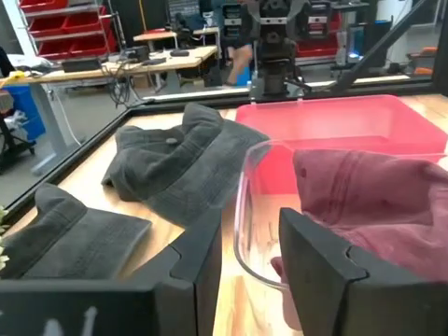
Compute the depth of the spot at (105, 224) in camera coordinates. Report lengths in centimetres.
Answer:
32.1 cm
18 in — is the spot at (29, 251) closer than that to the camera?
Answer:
yes
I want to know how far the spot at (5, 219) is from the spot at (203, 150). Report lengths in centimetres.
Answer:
27.6 cm
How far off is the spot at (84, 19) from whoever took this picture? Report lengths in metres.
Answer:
4.414 m
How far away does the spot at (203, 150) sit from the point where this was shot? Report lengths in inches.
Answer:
14.8 in
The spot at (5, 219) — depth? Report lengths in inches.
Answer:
15.4 in
